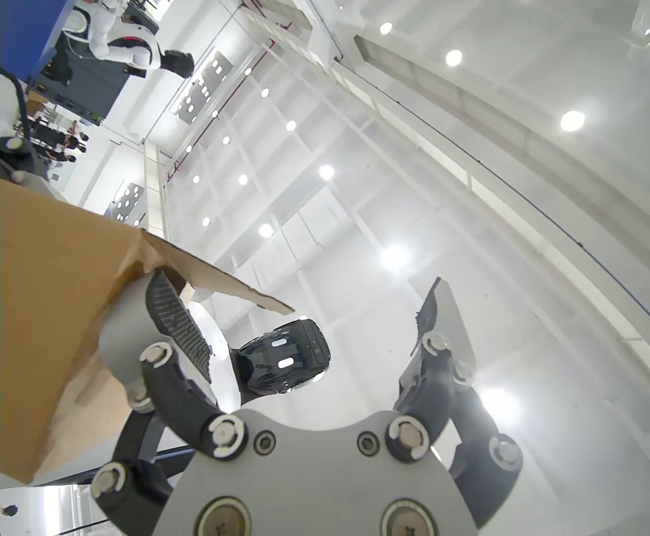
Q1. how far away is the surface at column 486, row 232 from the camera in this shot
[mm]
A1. Around 3328 mm.

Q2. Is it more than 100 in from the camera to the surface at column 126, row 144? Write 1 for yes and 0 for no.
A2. 1

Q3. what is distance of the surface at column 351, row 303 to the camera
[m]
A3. Approximately 4.153 m.

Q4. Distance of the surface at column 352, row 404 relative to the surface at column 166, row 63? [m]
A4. They're about 4.489 m apart.

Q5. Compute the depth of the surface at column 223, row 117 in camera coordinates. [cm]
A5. Somewhere near 747.2 cm.

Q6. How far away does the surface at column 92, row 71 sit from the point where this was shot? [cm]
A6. That's 326.2 cm.

